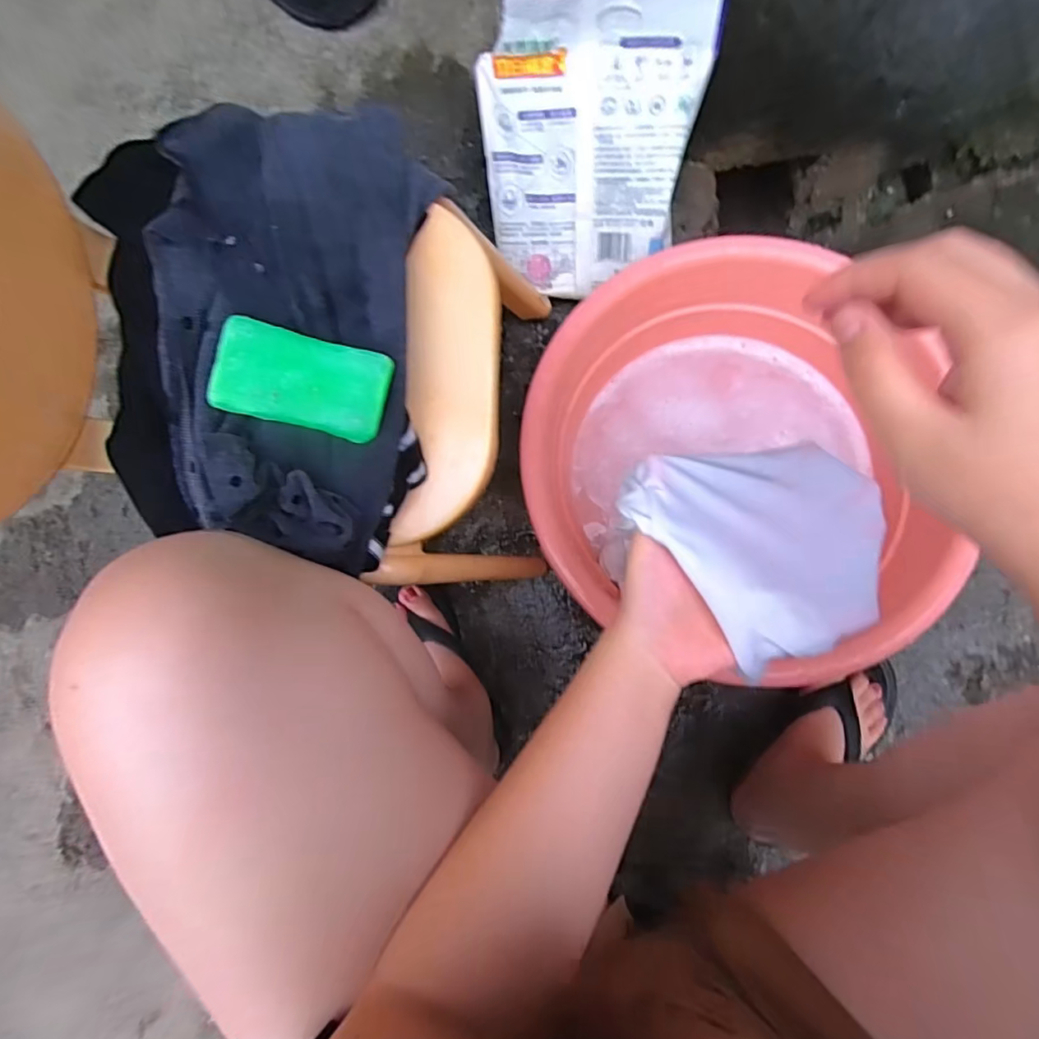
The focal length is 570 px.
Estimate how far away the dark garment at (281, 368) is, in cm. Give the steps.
Endpoints: (318, 112), (321, 566)
Physical size ≈ 31.0 cm
Apparent size = √((321 - 318)² + (566 - 112)²) = 454 px
Depth = focal length × physical size / apparent size = 570 × 31.0 / 454 = 38.9 cm
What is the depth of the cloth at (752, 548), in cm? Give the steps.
Endpoints: (624, 525), (886, 525)
Physical size ≈ 15.1 cm
Apparent size = 886 - 624 = 262 px
Depth = focal length × physical size / apparent size = 570 × 15.1 / 262 = 32.9 cm
